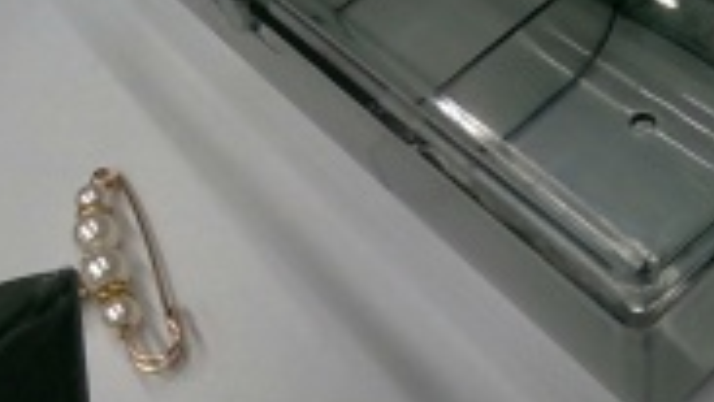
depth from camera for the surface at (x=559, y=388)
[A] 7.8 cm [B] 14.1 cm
B
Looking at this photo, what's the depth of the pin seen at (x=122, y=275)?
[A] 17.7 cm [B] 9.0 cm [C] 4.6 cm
A
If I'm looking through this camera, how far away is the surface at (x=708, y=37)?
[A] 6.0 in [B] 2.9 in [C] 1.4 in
A
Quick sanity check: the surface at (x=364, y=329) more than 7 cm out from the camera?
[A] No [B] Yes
B
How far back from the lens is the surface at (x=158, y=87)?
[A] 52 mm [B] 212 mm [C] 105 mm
B
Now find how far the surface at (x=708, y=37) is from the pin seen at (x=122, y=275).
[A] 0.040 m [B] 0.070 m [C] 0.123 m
C
